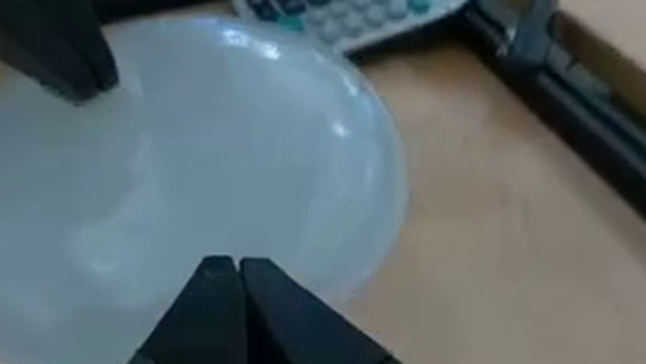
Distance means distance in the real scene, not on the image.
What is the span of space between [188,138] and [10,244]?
45 millimetres

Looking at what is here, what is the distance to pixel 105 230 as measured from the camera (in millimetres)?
158

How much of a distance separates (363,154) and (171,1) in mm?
379

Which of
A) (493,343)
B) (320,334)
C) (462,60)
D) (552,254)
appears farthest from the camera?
(462,60)

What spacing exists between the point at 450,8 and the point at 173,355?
0.417 meters

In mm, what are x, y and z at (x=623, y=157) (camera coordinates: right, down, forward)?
(129, -12, 376)

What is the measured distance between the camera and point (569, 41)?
19.54 inches

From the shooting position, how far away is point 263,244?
159 mm

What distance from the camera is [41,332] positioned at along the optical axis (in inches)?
5.79

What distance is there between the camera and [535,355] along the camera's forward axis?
314mm

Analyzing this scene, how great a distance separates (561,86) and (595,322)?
5.43 inches

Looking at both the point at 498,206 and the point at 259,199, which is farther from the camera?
the point at 498,206

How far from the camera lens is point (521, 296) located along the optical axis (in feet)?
1.103

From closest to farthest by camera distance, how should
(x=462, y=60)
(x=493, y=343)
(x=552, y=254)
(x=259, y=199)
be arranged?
(x=259, y=199) → (x=493, y=343) → (x=552, y=254) → (x=462, y=60)

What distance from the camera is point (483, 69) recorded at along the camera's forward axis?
46.0 cm

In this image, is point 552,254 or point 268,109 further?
point 552,254

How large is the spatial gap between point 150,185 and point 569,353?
0.679ft

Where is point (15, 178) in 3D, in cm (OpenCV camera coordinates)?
(-6.8, -0.1, 16.3)

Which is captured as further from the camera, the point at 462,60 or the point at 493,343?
the point at 462,60

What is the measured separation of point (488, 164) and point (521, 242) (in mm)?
54

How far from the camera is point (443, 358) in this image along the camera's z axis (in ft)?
1.021

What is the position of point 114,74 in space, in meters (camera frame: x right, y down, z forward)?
(-0.049, -0.025, 0.175)

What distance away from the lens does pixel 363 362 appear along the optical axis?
0.077 metres
